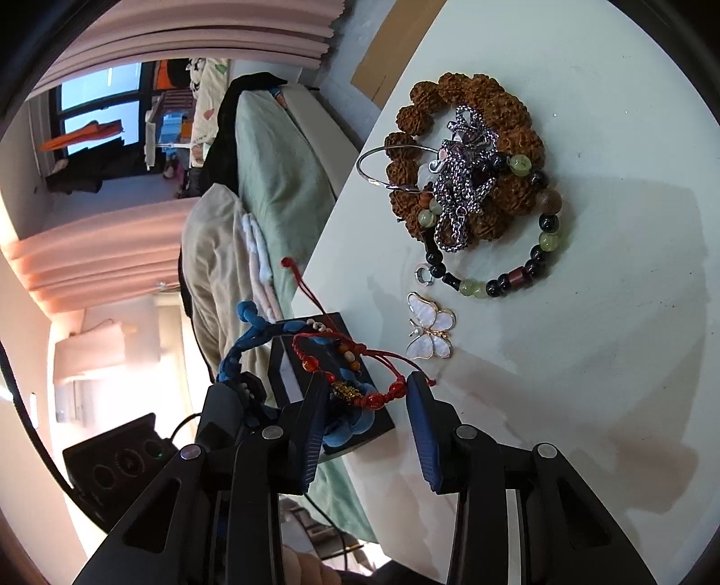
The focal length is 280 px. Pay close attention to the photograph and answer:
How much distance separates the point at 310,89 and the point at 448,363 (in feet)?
5.100

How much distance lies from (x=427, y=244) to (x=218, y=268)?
589 millimetres

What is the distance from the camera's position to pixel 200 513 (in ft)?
0.152

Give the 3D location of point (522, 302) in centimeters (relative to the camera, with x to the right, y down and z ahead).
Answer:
(6.6, -0.3, 10.2)

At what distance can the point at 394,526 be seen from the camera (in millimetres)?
213

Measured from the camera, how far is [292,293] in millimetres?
405

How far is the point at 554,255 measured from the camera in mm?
86

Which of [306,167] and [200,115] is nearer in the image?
[306,167]

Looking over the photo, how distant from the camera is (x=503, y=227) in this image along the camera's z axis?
94 mm

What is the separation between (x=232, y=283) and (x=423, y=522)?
528 millimetres

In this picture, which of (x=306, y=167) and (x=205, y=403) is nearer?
(x=205, y=403)

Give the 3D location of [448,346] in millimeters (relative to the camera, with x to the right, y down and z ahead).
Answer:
(45, 19, 141)

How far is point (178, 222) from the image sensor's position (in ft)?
5.066

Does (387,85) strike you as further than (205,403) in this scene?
Yes

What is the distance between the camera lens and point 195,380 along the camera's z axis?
6.347 ft

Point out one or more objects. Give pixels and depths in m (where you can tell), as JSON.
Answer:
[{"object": "blue bracelet", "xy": [252, 333]}, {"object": "red bracelet", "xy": [356, 396]}, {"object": "table", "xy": [585, 360], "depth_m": 0.079}]

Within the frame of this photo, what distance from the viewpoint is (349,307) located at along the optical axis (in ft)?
0.750

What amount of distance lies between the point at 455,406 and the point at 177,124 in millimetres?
2534
